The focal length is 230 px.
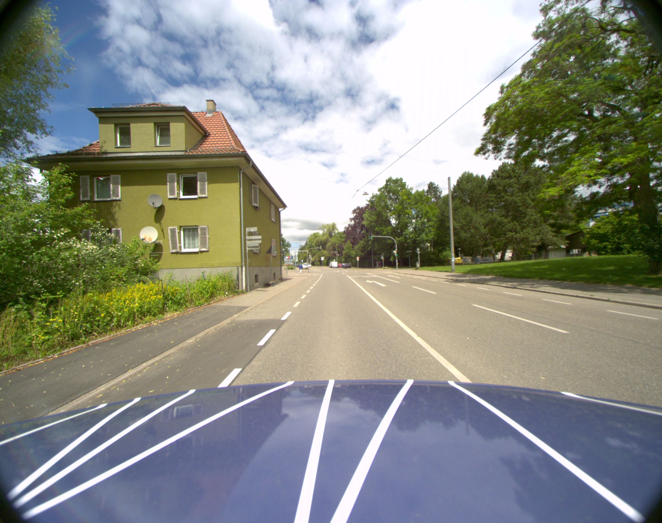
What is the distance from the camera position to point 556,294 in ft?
32.3

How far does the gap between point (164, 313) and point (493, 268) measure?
88.5ft

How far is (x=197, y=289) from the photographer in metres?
9.14

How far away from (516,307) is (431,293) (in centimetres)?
384

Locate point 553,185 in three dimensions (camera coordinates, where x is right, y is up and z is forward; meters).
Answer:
(11.39, 4.06, 11.95)

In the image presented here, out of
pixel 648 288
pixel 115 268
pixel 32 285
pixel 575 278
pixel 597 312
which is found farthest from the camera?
pixel 575 278

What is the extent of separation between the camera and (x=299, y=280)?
74.9 ft

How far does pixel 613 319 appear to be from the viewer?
6.08 m

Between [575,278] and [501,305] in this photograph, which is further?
[575,278]

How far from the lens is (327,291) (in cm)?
1339

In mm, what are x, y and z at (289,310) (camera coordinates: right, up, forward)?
(-1542, -1675, 8324)

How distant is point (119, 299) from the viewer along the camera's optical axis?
589 centimetres

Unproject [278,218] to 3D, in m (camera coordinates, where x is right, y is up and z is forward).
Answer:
(-4.68, 3.94, 20.20)

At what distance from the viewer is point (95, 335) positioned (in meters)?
5.07

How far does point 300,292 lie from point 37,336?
32.9ft

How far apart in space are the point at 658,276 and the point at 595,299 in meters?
5.84

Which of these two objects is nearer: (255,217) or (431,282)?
(255,217)

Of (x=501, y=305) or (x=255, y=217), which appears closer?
(x=501, y=305)

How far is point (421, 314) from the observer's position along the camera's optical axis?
23.1 ft

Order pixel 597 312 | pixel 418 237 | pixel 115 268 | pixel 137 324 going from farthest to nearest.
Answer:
pixel 418 237, pixel 115 268, pixel 597 312, pixel 137 324

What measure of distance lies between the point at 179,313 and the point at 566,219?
53762mm

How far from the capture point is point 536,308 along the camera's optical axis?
25.0ft

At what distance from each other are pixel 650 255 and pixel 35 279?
858 inches
